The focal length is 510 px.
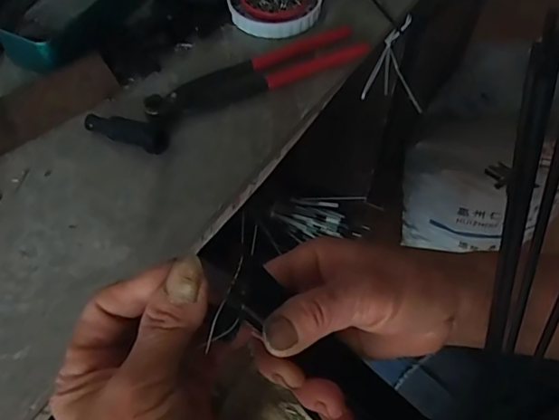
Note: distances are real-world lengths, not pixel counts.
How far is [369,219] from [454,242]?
21.1 cm

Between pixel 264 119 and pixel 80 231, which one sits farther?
pixel 264 119

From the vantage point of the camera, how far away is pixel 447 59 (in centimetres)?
108.8

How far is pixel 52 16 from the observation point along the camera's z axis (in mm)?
457

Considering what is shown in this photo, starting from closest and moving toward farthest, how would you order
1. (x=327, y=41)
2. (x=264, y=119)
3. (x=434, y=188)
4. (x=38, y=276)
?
(x=38, y=276) < (x=264, y=119) < (x=327, y=41) < (x=434, y=188)

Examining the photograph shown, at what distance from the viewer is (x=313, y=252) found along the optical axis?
28.0 centimetres

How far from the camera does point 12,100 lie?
400 mm

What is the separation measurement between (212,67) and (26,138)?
6.67 inches

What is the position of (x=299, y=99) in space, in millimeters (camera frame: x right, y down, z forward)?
(17, -94, 433)

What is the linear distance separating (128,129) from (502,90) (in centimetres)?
79.1

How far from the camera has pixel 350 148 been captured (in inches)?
42.04

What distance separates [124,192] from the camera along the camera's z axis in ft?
1.25

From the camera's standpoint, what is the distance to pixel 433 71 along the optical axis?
1.13 m

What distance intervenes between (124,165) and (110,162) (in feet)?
0.04

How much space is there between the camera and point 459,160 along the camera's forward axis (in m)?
1.00

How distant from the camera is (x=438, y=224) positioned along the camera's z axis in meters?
1.11

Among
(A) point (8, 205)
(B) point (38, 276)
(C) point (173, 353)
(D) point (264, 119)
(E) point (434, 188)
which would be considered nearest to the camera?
(C) point (173, 353)

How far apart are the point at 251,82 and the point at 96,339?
0.27 m

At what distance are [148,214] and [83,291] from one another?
2.67 inches

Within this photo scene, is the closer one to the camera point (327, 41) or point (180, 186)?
point (180, 186)

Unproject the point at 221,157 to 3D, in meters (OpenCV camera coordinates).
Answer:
(-0.046, -0.041, 0.401)

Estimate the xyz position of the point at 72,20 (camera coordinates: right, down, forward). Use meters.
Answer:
(-0.179, -0.164, 0.445)
